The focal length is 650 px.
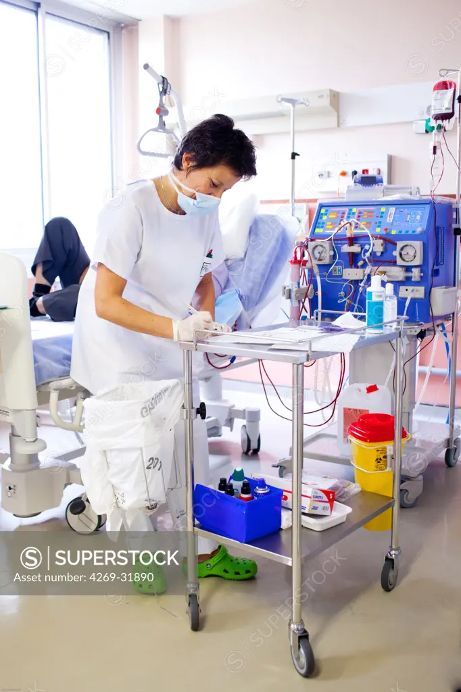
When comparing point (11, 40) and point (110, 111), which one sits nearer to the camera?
point (11, 40)

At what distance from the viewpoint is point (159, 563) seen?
203 centimetres

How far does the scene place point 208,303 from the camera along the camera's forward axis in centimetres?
236

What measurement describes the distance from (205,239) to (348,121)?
2322mm

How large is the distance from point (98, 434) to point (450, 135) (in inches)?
119

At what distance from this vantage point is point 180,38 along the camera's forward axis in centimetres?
503

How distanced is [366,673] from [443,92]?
229 cm

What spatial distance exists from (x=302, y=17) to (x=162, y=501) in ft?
12.4

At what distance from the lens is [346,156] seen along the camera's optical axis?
4.24 meters

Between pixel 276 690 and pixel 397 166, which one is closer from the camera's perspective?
pixel 276 690

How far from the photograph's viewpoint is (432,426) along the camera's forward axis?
11.6ft

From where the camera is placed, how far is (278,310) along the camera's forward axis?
3383 millimetres

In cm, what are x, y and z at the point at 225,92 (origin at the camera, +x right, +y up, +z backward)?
(-4, 187, -480)

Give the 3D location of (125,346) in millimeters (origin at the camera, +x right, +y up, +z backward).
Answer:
(-338, -1, -2100)

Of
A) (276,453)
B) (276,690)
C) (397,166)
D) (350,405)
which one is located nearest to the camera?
(276,690)

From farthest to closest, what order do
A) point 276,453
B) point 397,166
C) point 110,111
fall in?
1. point 110,111
2. point 397,166
3. point 276,453

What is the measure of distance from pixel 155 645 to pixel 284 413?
2553 mm

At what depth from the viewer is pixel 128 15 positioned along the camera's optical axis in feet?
16.3

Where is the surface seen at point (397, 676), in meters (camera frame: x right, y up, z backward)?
(0.40, -0.80, -1.58)

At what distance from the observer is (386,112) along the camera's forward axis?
398 cm

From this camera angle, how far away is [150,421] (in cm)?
179

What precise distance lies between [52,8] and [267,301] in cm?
308

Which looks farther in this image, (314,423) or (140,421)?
(314,423)
